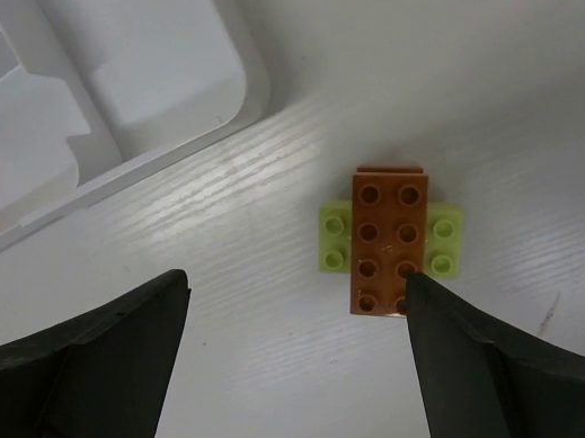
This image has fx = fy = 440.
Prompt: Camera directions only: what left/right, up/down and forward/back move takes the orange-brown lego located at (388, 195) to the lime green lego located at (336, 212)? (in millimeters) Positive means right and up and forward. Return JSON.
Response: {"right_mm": -21, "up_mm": -7, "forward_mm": 16}

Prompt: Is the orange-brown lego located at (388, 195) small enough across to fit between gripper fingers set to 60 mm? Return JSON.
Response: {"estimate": true}

